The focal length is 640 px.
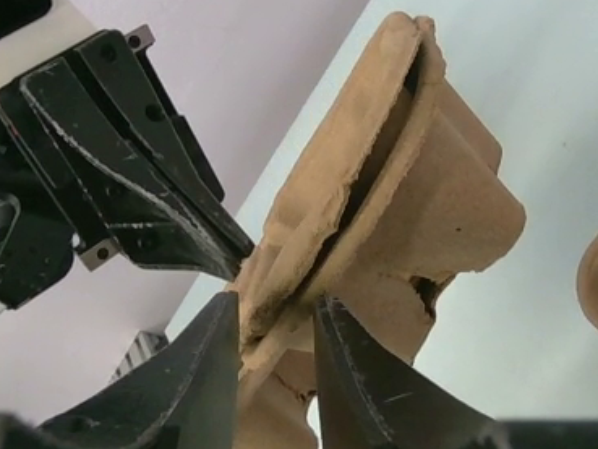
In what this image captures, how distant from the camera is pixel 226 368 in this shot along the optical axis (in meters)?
0.102

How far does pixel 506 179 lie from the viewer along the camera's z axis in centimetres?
55.8

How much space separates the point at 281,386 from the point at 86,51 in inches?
6.39

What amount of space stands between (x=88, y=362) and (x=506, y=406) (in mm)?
652

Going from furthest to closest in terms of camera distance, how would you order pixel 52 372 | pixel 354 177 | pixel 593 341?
pixel 52 372, pixel 593 341, pixel 354 177

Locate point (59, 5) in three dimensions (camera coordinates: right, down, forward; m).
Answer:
(-0.109, -0.099, 0.283)

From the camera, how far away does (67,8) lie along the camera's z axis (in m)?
0.285

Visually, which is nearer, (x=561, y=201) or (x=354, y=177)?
(x=354, y=177)

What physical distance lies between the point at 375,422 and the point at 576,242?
46.1 cm

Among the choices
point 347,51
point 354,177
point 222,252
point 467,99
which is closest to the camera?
point 354,177

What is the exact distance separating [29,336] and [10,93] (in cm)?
68.4

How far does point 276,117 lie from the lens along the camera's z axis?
34.30 inches

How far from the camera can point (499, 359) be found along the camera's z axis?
500mm

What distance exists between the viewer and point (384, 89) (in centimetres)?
14.9

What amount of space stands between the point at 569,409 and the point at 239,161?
0.553 metres

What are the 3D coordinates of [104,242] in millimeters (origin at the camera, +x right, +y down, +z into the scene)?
(-95, 9, 307)

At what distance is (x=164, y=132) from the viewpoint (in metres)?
0.273

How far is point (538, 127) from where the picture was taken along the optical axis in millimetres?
552

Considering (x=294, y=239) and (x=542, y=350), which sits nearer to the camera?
(x=294, y=239)

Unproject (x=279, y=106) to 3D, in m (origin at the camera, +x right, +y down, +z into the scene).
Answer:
(-0.027, -0.161, 0.866)

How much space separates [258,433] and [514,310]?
0.341m

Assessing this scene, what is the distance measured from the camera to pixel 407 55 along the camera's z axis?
0.152 metres

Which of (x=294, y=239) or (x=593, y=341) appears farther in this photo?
(x=593, y=341)
